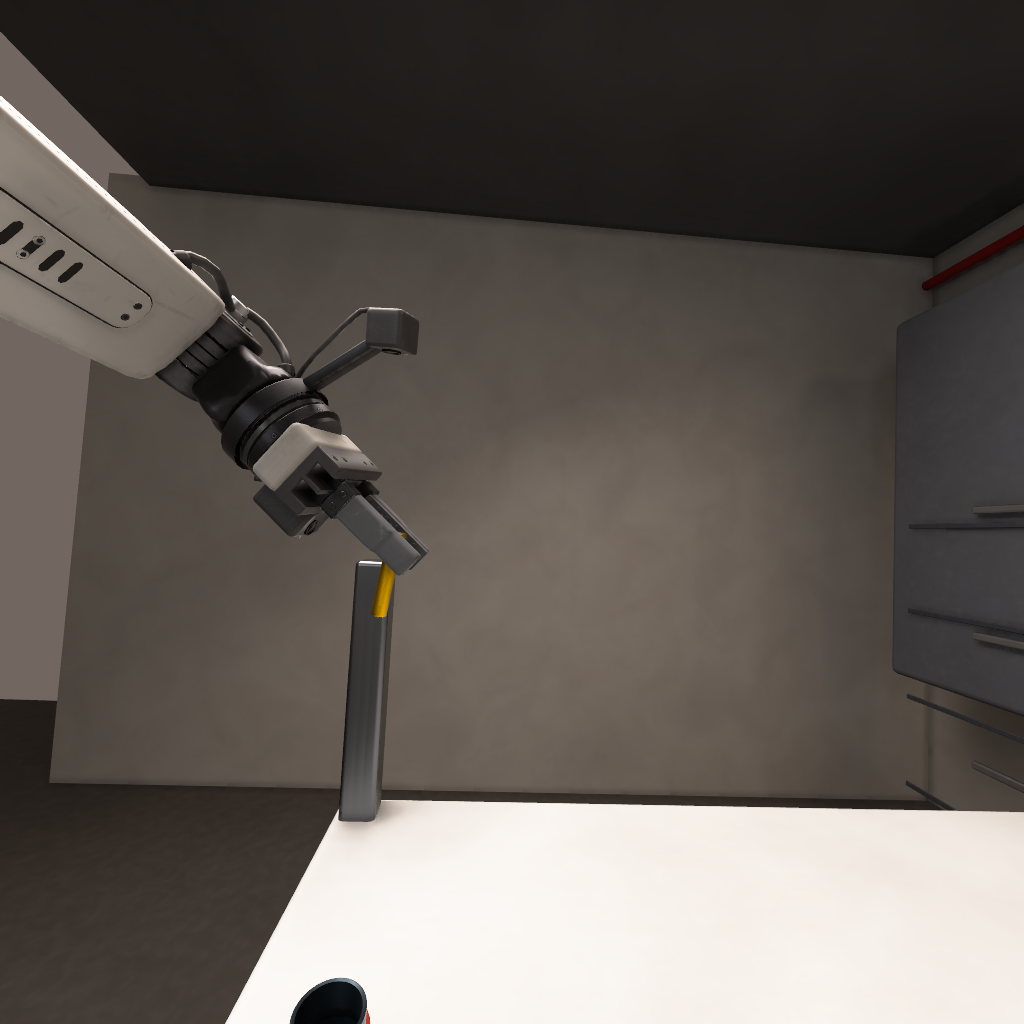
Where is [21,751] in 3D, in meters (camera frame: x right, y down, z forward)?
(-2.605, 1.272, 2.411)

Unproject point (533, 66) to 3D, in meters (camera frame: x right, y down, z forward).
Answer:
(0.076, -1.582, 1.612)

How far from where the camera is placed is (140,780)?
2.17 m

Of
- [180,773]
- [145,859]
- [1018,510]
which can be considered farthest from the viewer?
[180,773]

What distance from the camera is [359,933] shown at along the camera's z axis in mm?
449

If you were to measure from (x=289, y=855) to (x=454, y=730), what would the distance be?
804 mm

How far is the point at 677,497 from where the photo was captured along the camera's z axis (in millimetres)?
2388

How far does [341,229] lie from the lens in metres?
2.35

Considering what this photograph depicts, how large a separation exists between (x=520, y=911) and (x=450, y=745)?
195.1 centimetres

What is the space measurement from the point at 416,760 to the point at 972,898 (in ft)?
7.01

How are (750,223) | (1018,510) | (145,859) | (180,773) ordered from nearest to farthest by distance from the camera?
(1018,510), (145,859), (180,773), (750,223)

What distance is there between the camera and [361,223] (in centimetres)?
235.3

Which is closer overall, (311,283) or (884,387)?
(311,283)

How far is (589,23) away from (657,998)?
2.28 meters

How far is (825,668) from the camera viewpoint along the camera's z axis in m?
2.40

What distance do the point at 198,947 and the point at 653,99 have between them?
10.628 ft

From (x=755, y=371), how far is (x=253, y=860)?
318.0cm

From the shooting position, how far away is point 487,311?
237.2 cm

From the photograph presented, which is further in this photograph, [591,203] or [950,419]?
[591,203]

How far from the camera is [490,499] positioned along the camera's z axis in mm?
2330

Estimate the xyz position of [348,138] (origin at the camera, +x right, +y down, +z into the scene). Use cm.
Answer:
(-70.3, -160.7, 195.3)

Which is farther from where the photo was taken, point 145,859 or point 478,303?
point 478,303

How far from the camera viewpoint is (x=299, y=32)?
154.1cm
